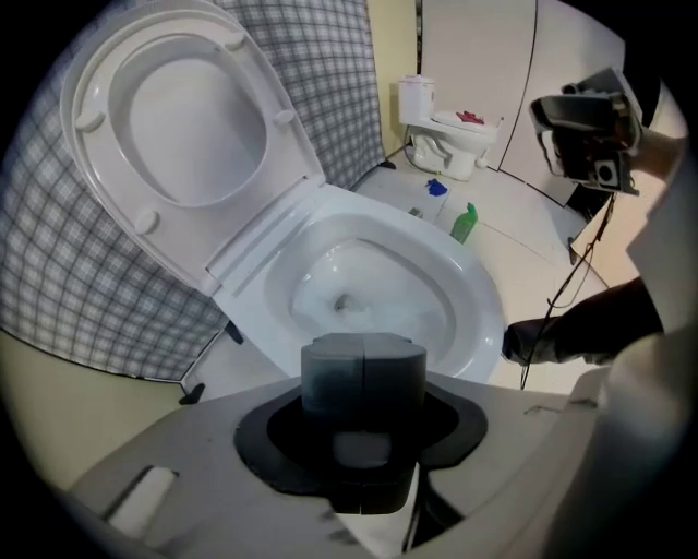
- Find the distance between point (x=434, y=154) and the camera. Report lengths in mm.
- 975 millimetres
- Out of point (x=468, y=179) and point (x=350, y=249), which is closer in?
- point (x=350, y=249)
- how far is it point (x=285, y=169) to point (x=315, y=222)
Report lengths in mm.
- 130 millimetres
- the camera and point (x=454, y=299) more than 450 millimetres apart?
- no
- Depth estimate for point (x=285, y=169), please. Report lengths in mm.
- 287 millimetres
- From where this photo was taken, how far away is point (x=324, y=293), in mm?
- 400 millimetres
